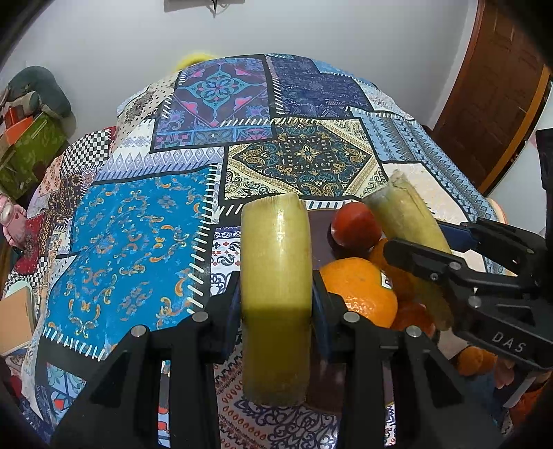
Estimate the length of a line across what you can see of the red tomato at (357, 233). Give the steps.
True span ≈ 4.5 cm
Opposite edges: (340, 208), (368, 249)
Span in the image = √((368 - 340)² + (249 - 208)²) = 50 px
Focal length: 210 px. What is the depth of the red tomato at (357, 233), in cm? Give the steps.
Distance from the camera = focal length · true span / span in the image = 210 · 4.5 / 50 = 18.9 cm
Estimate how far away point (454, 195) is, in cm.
24.3
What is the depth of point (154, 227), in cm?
20.3
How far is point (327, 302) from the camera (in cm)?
8.7
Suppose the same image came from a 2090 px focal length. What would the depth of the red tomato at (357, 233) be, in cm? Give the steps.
Distance from the camera = focal length · true span / span in the image = 2090 · 4.5 / 50 = 188.1 cm
